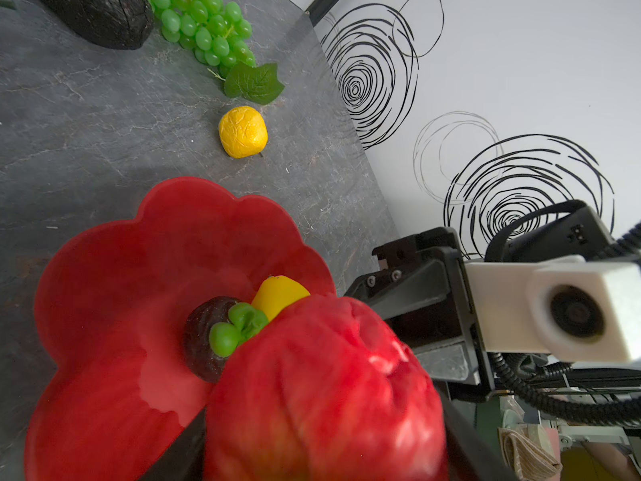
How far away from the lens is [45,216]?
190 mm

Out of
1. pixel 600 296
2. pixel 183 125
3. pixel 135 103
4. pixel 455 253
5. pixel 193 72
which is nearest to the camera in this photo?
pixel 600 296

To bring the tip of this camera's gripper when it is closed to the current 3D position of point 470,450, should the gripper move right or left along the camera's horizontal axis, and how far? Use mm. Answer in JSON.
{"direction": "right", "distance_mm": 33}

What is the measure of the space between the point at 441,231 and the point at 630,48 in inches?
25.01

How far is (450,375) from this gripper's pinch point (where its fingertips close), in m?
0.08

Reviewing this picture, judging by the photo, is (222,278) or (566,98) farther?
(566,98)

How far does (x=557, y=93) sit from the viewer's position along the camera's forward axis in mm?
523

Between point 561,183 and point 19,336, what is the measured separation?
803 mm

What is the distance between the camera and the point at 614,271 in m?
0.09

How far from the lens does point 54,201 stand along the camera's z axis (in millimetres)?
196

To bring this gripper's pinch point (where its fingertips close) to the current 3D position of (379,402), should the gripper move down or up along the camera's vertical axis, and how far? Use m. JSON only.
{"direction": "up", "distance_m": 0.021}

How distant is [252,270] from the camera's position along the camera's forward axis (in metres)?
0.30

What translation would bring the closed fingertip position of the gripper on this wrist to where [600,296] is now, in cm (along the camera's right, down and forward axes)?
(10.2, -3.3, 0.2)

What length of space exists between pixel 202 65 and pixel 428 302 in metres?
0.38

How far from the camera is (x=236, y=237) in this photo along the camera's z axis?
0.28 meters

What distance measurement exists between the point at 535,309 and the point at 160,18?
0.41m

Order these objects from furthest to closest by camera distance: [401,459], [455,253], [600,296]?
[455,253], [600,296], [401,459]

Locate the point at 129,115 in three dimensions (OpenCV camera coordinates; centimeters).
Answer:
(-17.6, -10.8, 25.7)

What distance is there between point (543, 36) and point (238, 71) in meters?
0.60

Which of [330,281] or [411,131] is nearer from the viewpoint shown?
[330,281]

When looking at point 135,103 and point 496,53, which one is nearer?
point 135,103

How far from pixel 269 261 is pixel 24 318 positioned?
18.5cm

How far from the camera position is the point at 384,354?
65 millimetres

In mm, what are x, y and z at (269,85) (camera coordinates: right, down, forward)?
(-68, -192, 363)

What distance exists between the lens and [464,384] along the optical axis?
0.535ft

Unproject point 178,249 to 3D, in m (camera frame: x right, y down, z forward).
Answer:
(-0.123, 0.008, 0.237)

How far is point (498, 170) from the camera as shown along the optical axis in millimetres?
599
